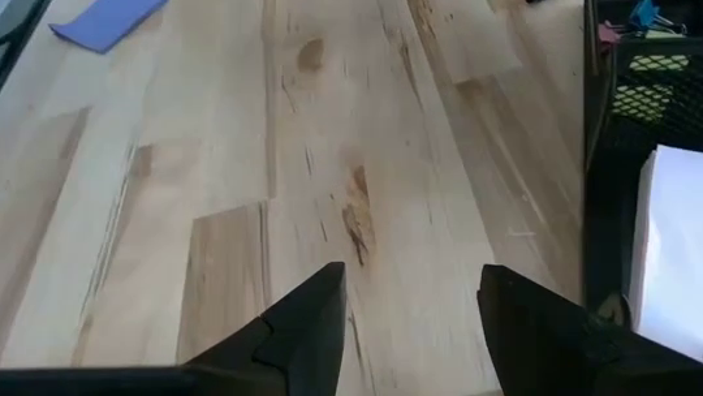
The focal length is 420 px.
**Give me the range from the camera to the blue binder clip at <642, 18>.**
19.5 cm

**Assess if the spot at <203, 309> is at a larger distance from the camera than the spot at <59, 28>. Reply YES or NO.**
NO

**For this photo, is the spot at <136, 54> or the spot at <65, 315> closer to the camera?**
The spot at <65, 315>

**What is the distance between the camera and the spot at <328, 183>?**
20.2 cm

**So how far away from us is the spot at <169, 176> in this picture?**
23.5 cm

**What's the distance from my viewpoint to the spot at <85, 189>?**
24.9 cm

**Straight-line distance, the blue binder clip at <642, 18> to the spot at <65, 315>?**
30.3 cm

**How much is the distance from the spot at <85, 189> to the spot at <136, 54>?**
12.3 cm

